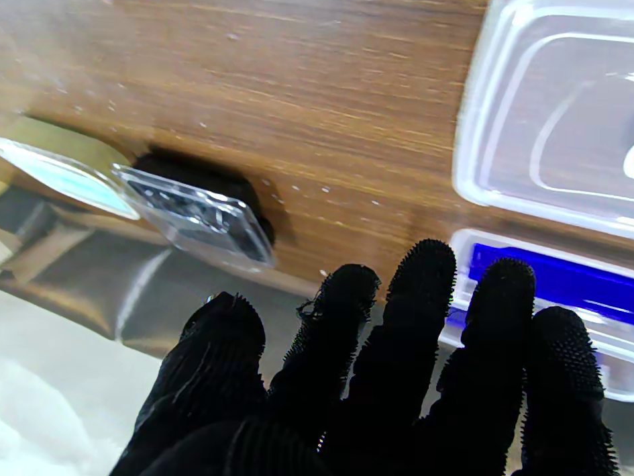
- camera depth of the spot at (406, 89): 20 centimetres
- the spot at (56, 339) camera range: 67 centimetres
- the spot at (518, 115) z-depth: 18 centimetres
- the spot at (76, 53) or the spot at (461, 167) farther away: the spot at (76, 53)
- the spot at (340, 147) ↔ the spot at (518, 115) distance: 12 centimetres
